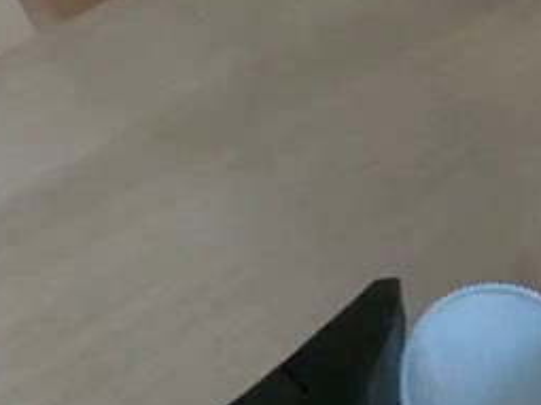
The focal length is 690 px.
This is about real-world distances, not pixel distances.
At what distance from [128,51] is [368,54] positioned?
64 mm

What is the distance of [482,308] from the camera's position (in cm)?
9.0

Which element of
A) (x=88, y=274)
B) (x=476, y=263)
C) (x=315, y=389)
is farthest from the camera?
(x=88, y=274)

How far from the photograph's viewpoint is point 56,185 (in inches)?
7.19

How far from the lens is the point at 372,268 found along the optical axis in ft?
0.516

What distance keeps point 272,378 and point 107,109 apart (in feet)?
0.422

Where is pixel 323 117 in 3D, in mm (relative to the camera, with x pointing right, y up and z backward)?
(14, 22, -175)

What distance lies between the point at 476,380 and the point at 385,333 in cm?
1.6

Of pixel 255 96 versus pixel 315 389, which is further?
pixel 255 96

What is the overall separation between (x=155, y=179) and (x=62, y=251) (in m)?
0.027

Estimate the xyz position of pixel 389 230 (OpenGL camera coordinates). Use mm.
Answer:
(28, -7, -160)

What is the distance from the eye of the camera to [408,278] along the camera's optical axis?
154mm

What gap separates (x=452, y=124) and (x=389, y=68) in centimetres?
2.3

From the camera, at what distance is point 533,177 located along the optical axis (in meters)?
0.156

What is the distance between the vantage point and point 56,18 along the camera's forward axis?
25.6cm

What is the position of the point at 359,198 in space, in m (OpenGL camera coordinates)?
(0.022, 0.001, -0.165)

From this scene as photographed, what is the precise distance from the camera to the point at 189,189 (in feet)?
0.575

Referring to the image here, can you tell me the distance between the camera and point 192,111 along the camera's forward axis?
0.602 ft

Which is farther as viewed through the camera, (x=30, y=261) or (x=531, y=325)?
(x=30, y=261)

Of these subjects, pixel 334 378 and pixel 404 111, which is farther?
pixel 404 111

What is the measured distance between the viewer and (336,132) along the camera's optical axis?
0.567 ft

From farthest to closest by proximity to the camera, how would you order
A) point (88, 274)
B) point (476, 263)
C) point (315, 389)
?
1. point (88, 274)
2. point (476, 263)
3. point (315, 389)

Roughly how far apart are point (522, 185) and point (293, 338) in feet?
0.210
